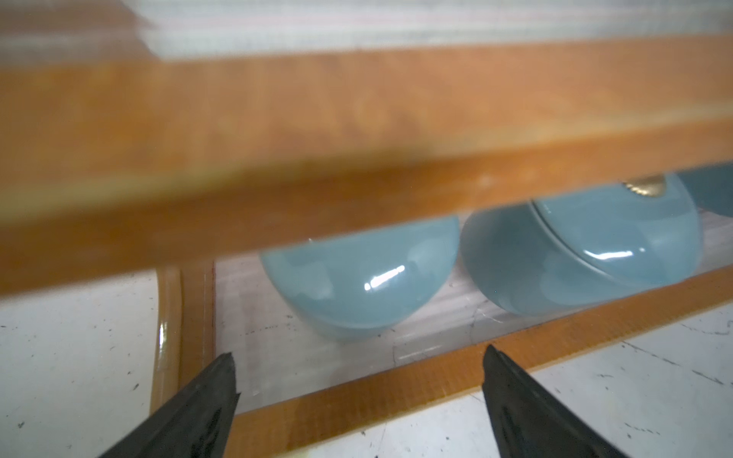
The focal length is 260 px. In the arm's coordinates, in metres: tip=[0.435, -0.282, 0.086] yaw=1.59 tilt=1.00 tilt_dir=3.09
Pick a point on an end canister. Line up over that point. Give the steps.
End canister: at (357, 285)
Going straight down, the gripper lands at: (351, 373)
Gap right in the picture ≈ -0.005 m, ignoring height (the point only appears right of the landing spot because of the viewpoint)
Gap up in the picture ≈ 0.020 m
Picture right, in the arm's axes = (cos(yaw), sin(yaw)) = (cos(1.59), sin(1.59)) = (-0.019, 1.000)
Picture up, in the arm's axes = (-sin(yaw), cos(yaw)) = (-1.000, -0.019)
Move = gap right · picture right + gap up · picture up = -0.005 · (-0.019, 1.000) + 0.020 · (-1.000, -0.019) = (-0.020, -0.005) m
Target = tip + move = (0.435, -0.282) + (-0.020, -0.005) = (0.415, -0.287) m
Distance to move = √((-0.020)² + (-0.005)²) = 0.021 m
Already lined up (within 0.02 m)? 0.021 ≥ 0.02, so no
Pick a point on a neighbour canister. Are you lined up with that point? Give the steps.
Neighbour canister: at (575, 258)
Going straight down, the gripper lands at: (351, 373)
Gap right in the picture ≈ 0.081 m
Gap up in the picture ≈ 0.034 m
Picture right, in the arm's axes = (cos(yaw), sin(yaw)) = (cos(1.59), sin(1.59)) = (-0.019, 1.000)
Picture up, in the arm's axes = (-sin(yaw), cos(yaw)) = (-1.000, -0.019)
Move = gap right · picture right + gap up · picture up = 0.081 · (-0.019, 1.000) + 0.034 · (-1.000, -0.019) = (-0.036, 0.080) m
Target = tip + move = (0.435, -0.282) + (-0.036, 0.080) = (0.399, -0.202) m
Distance to move = √((-0.036)² + 0.080²) = 0.088 m
Lined up (within 0.02 m)? 0.088 ≥ 0.02, so no
